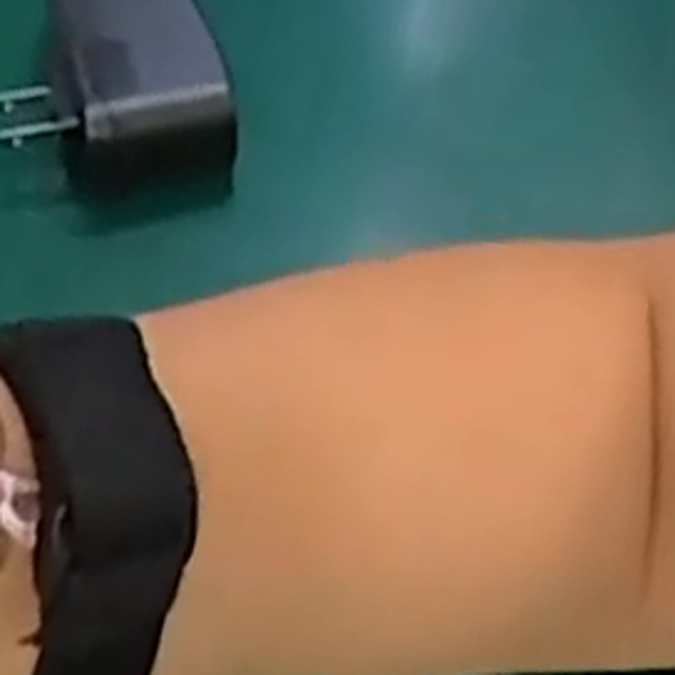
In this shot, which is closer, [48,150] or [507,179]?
[48,150]

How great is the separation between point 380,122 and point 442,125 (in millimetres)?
29

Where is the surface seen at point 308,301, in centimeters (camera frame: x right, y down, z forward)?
(-0.5, -0.7, 30.0)

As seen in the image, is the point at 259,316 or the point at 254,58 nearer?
the point at 259,316

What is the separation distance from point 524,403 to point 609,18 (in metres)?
0.369

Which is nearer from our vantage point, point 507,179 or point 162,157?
point 162,157

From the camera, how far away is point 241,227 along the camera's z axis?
77.8cm

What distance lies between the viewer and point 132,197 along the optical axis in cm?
43.7

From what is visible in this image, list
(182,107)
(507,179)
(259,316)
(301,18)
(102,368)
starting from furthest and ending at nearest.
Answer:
(507,179)
(301,18)
(182,107)
(259,316)
(102,368)

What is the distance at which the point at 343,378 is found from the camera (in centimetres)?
29.7

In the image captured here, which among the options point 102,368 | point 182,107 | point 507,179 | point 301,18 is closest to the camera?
point 102,368

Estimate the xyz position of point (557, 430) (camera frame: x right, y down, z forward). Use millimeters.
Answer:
(40, 17, 301)

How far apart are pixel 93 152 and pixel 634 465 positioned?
184 millimetres

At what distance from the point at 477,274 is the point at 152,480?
0.098 metres

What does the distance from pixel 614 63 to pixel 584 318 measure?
39.0cm

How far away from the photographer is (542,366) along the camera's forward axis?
11.78 inches

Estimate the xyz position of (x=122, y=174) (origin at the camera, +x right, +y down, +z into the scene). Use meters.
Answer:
(-0.056, -0.043, 0.432)

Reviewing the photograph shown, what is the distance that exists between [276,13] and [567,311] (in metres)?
0.389

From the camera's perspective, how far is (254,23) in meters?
0.671

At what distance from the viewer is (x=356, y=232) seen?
78.3 centimetres

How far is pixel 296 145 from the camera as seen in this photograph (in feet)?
2.411

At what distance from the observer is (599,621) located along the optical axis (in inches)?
12.53

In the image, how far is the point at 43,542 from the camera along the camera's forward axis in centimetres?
23.1
